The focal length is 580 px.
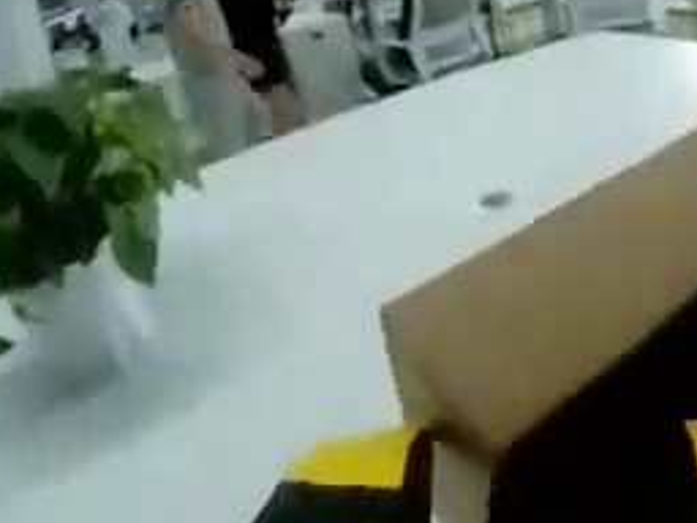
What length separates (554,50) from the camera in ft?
3.883

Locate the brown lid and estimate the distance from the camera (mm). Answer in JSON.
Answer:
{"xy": [613, 249], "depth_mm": 123}

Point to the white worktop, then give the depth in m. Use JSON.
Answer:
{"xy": [562, 113], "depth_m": 0.833}

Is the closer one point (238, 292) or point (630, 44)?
point (238, 292)

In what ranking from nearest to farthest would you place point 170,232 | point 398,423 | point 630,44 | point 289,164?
point 398,423
point 170,232
point 289,164
point 630,44

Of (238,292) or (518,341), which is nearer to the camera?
(518,341)

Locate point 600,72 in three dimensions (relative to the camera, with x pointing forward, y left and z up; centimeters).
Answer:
(96.3, -46.4, 35.7)

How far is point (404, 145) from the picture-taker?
90.2 centimetres

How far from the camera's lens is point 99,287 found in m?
0.558

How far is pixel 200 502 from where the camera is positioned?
40.5 cm

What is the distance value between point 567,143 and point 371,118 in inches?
17.82

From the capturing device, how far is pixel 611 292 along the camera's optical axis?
0.378ft

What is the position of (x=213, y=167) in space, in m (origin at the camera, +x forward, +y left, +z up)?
(1.104, 0.271, 0.170)

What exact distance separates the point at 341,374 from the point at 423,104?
721 millimetres

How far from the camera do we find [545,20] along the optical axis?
10.190ft

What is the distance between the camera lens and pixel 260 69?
111.04 inches

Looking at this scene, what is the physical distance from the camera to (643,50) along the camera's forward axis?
1.025m

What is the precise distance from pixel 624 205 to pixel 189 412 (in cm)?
45.2

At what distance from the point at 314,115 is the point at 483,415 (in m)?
3.229
